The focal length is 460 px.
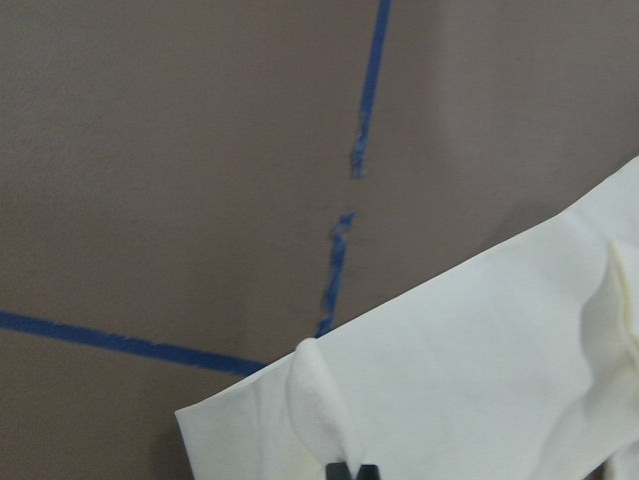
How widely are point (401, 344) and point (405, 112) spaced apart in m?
0.183

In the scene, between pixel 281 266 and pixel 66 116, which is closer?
pixel 281 266

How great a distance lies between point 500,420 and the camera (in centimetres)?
28.4

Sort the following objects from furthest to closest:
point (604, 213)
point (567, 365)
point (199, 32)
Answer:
point (199, 32) → point (604, 213) → point (567, 365)

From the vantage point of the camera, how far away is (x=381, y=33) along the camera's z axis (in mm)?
399

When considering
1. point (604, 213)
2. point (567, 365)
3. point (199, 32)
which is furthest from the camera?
point (199, 32)

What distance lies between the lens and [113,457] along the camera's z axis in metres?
0.269

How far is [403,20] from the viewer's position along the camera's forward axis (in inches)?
15.94

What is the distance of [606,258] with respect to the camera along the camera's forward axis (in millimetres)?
330

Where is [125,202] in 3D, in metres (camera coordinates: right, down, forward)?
(-0.139, -0.029, 0.331)

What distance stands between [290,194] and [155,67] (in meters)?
0.159

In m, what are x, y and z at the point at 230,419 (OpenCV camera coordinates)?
(-0.054, 0.106, 0.278)

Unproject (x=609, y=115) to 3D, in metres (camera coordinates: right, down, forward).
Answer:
(0.237, -0.104, 0.378)

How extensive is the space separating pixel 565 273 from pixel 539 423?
10.4 cm

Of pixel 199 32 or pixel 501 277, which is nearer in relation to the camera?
pixel 501 277

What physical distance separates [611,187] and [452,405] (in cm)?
20.9

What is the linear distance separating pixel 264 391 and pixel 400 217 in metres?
0.152

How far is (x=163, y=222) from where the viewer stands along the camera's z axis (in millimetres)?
326

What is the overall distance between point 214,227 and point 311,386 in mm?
171

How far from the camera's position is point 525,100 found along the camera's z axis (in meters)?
0.379

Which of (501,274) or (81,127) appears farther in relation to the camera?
(81,127)

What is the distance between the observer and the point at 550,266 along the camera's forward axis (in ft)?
1.066

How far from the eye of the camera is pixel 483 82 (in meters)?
0.384
